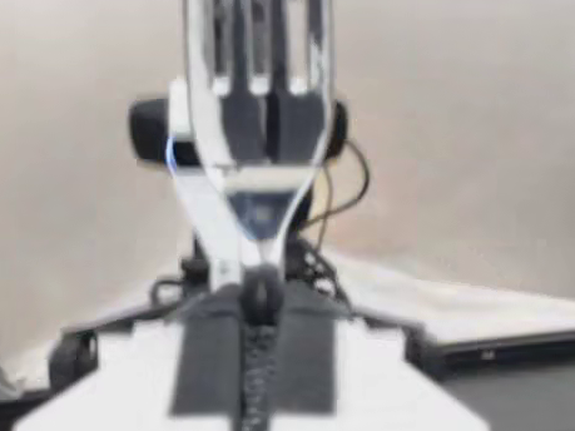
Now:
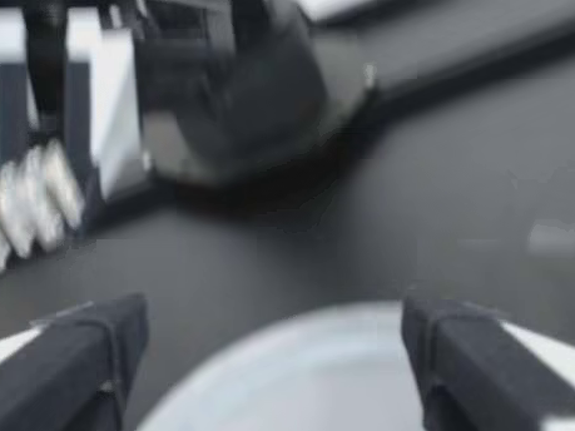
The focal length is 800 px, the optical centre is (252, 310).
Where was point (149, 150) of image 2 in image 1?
out of view
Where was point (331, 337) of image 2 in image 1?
out of view
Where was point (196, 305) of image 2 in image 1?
out of view
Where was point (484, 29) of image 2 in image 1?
[518, 424]
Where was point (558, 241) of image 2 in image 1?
out of view
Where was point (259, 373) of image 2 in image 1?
out of view
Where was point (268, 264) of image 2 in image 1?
out of view
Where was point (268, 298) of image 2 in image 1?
out of view
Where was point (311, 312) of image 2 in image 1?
out of view
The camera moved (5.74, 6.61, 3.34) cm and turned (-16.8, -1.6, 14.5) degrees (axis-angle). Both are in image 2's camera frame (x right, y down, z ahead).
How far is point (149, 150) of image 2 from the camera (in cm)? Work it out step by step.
Match in image 1: out of view, so can't triangulate
Depth ≈ 67.1 cm
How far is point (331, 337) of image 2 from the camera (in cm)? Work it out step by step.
Match in image 1: out of view, so can't triangulate
Depth ≈ 46.9 cm
